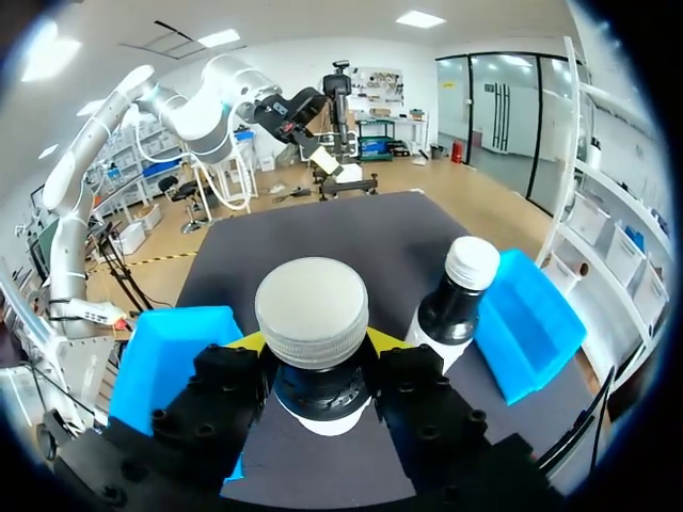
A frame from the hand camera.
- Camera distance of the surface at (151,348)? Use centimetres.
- Roughly 24.5 cm
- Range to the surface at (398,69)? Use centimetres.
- Roughly 337.3 cm
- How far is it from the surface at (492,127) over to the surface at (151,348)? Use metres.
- Roughly 4.519 m
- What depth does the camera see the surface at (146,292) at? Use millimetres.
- Roughly 1444 mm
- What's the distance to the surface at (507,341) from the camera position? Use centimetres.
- Roughly 19.5 cm
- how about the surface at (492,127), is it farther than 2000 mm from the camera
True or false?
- True
